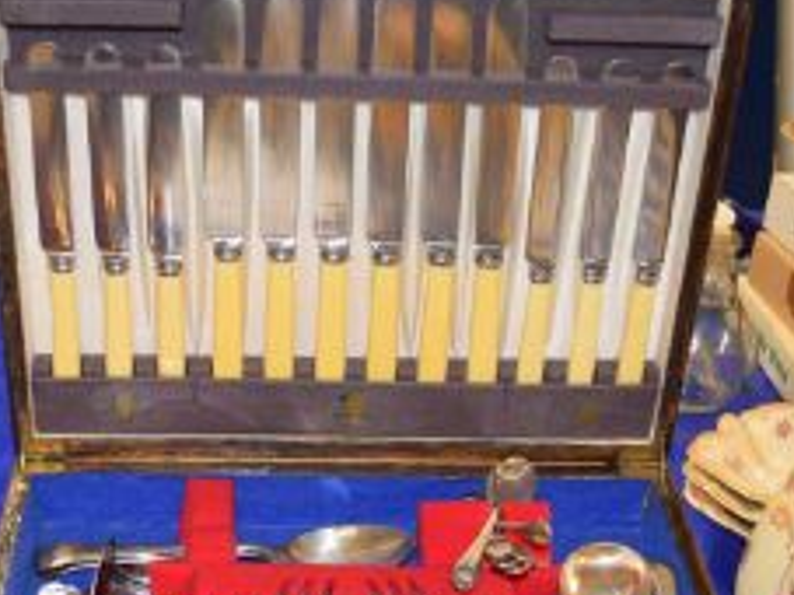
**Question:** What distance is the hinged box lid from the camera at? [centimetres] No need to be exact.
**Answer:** 118 cm

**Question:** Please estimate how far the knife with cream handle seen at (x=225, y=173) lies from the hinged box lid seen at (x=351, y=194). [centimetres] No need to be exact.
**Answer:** 7 cm

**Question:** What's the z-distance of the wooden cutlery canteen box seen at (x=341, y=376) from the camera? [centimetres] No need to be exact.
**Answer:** 122 cm

